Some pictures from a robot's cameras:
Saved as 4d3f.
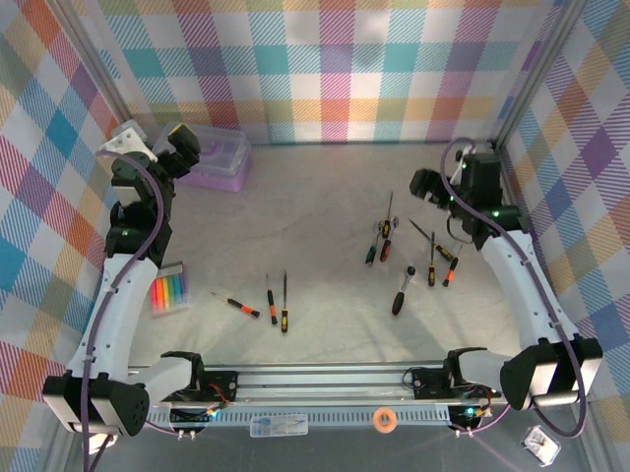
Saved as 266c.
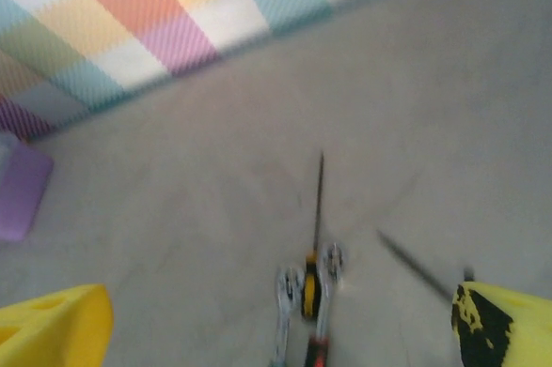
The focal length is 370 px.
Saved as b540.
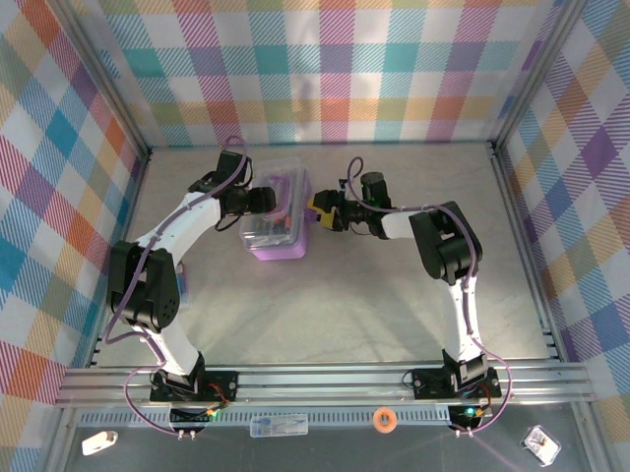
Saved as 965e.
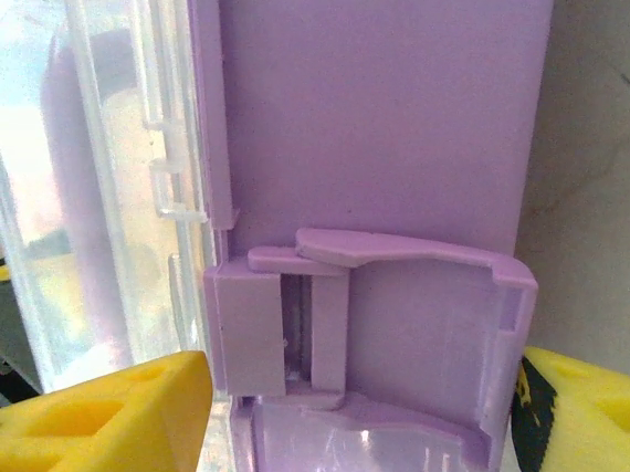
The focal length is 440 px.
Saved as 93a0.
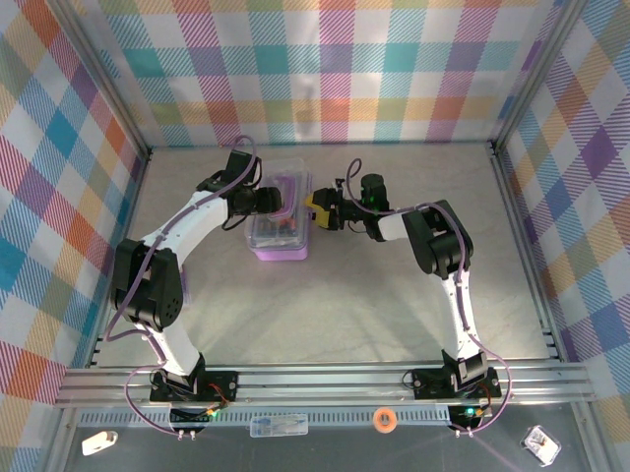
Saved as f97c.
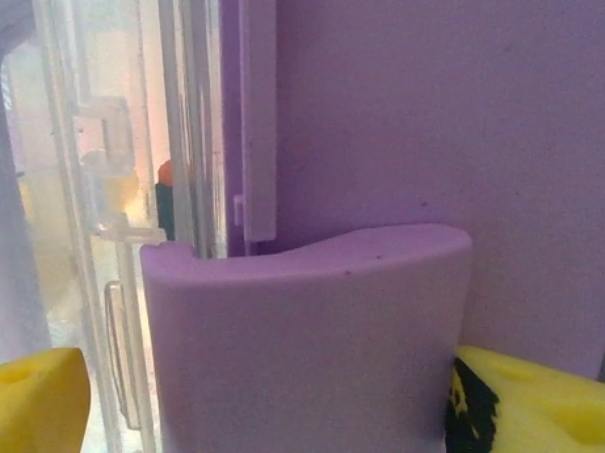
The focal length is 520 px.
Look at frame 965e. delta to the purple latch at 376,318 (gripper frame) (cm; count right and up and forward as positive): [+0.4, +1.5, +0.0]
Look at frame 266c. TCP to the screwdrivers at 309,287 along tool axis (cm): 18.8
